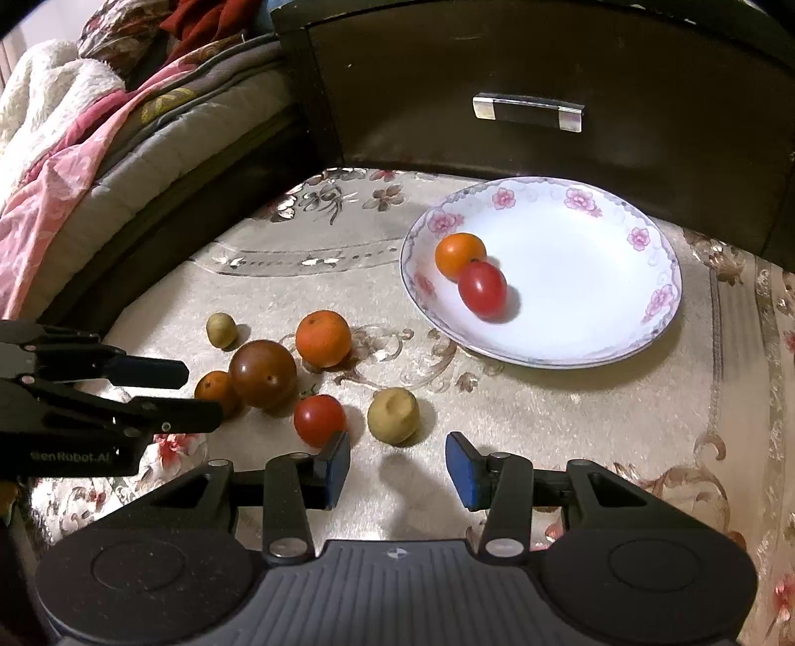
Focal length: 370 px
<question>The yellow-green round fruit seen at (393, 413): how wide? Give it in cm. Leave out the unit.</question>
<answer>2.6</answer>
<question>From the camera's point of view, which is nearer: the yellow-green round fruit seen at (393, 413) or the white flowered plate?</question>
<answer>yellow-green round fruit</answer>
